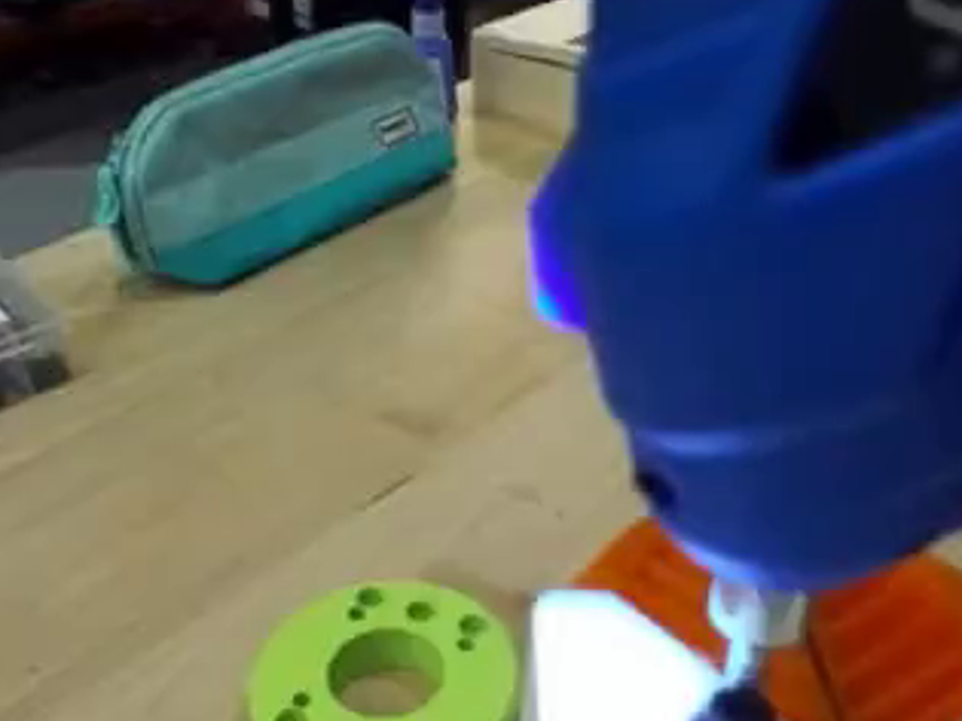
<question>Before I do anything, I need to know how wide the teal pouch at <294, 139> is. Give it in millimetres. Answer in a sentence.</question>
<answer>Width-wise, the teal pouch at <294, 139> comes in at 102 millimetres.</answer>
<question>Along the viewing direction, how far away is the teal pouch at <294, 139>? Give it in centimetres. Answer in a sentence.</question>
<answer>Looking through the camera, the teal pouch at <294, 139> is about 63.5 centimetres away.</answer>
